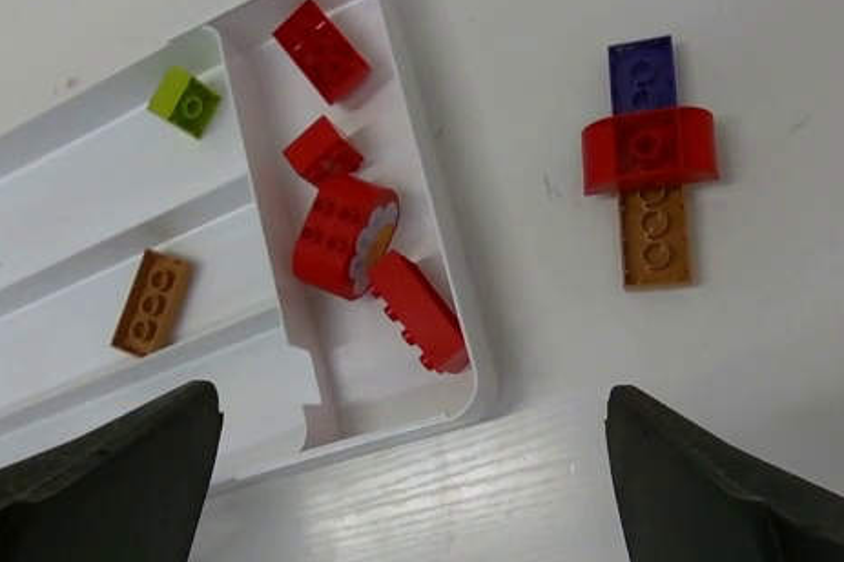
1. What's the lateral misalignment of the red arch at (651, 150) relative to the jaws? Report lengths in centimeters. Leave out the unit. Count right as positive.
+10.6
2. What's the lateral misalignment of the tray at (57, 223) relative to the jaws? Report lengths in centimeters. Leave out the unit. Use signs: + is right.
-25.3
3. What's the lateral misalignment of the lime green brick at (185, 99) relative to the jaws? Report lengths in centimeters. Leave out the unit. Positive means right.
-14.9
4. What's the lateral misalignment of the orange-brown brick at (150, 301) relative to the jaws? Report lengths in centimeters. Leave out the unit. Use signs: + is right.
-17.0
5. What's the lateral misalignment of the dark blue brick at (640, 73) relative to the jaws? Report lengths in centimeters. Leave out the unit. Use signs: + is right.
+10.7
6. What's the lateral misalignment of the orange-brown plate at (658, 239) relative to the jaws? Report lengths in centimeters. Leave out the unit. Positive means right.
+11.1
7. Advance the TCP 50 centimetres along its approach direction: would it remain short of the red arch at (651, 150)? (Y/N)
N
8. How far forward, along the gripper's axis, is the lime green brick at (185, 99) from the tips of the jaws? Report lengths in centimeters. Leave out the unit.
29.3
